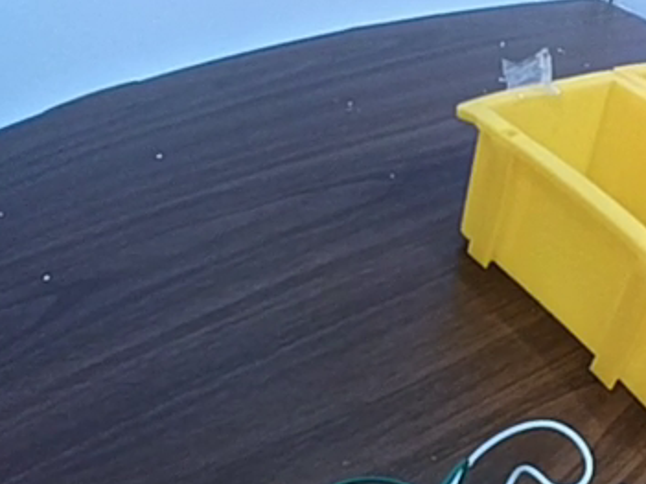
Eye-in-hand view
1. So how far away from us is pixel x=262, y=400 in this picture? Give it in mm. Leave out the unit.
251
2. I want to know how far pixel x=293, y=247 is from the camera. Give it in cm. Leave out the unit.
32.6
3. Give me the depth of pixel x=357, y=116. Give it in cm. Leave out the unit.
43.9
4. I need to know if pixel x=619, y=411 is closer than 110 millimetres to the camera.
No
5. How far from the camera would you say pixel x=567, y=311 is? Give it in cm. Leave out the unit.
26.6
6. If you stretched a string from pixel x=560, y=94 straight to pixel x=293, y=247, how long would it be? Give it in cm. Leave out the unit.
16.0
